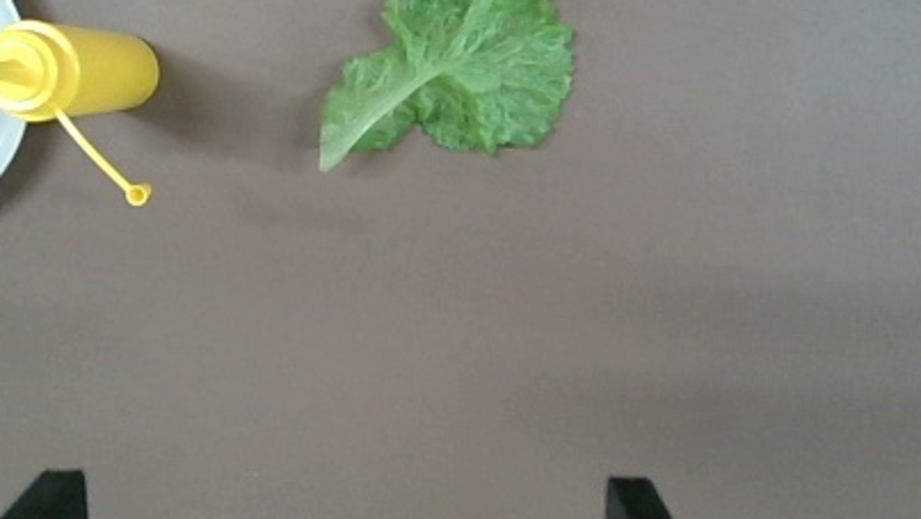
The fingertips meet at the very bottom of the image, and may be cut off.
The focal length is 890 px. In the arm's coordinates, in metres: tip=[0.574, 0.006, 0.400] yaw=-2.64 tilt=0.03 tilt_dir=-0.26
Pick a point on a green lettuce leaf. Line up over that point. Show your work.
Green lettuce leaf: at (476, 69)
Spot straight below the gripper: (401, 207)
Offset right in the picture ~ 0.047 m
Offset up in the picture ~ 0.086 m
Picture right, in the arm's axes = (cos(yaw), sin(yaw)) = (cos(-2.64), sin(-2.64)) = (-0.877, -0.481)
Picture up, in the arm's axes = (-sin(yaw), cos(yaw)) = (0.481, -0.877)
Move = offset right * picture right + offset up * picture up = 0.047 * (-0.877, -0.481) + 0.086 * (0.481, -0.877) = (0.000, -0.098) m
Goal = tip + move = (0.574, 0.006) + (0.000, -0.098) = (0.574, -0.092) m
Length of the move = sqrt(0.000**2 + (-0.098)**2) = 0.098 m
Lined up to begin with (within 0.02 m)? 0.098 >= 0.02, so no
